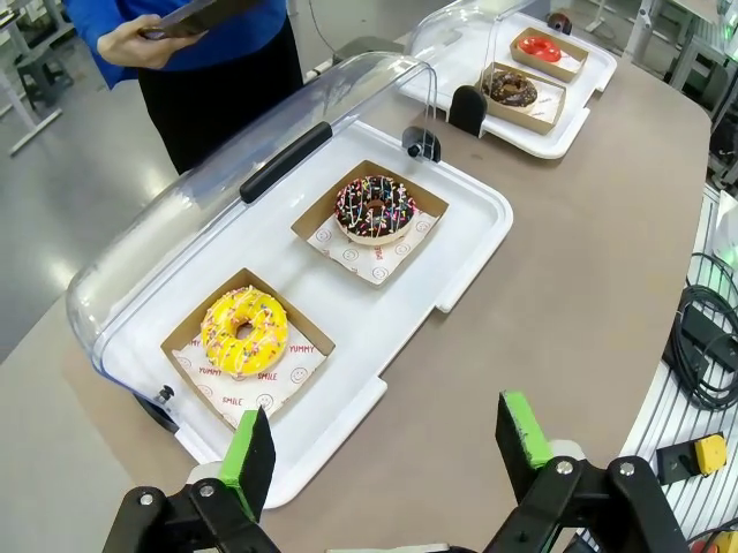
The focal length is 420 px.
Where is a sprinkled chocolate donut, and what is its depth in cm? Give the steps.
Pixel: (375, 207)
Edge pixels: (344, 232), (405, 189)
Apparent size = √((405 − 344)² + (232 − 189)²) = 75 px
Actual size ≈ 9.0 cm
Distance from the camera = focal length × actual size / apparent size = 420 × 9.0 / 75 = 50.4 cm
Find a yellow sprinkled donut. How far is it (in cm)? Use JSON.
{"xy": [245, 357], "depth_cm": 39.5}
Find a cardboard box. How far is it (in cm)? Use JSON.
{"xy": [562, 74], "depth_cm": 65.4}
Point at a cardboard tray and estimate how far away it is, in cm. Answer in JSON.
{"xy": [188, 328], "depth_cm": 42.6}
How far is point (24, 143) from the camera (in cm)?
215.3
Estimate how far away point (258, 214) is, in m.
0.522
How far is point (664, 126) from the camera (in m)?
0.632
